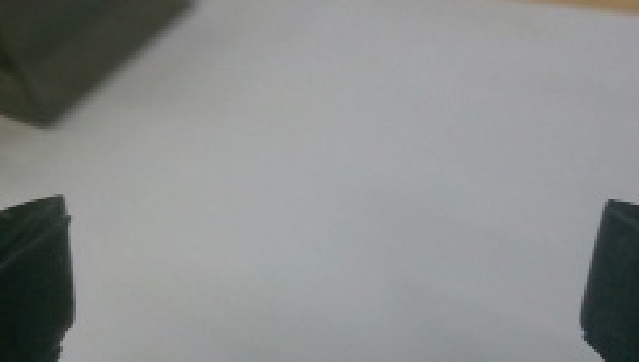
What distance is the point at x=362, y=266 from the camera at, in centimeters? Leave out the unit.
20.2
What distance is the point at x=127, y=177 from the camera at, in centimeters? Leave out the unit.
24.3
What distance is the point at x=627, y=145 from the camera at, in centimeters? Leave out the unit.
23.8
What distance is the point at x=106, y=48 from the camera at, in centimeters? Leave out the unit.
29.1
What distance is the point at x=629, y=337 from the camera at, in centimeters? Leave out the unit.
8.6
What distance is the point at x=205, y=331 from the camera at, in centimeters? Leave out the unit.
18.6
